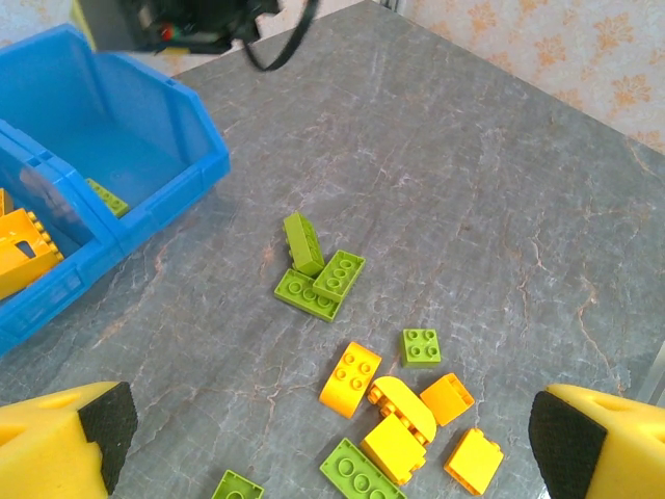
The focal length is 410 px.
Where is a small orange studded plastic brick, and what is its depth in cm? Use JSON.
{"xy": [349, 379], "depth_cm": 35.3}
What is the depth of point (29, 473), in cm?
6.3
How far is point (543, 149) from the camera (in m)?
0.590
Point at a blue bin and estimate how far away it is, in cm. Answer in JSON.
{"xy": [86, 114], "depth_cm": 52.4}
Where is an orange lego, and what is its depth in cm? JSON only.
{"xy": [447, 397], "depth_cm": 34.5}
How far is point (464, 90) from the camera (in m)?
0.658
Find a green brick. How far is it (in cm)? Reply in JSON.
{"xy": [301, 234], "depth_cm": 41.8}
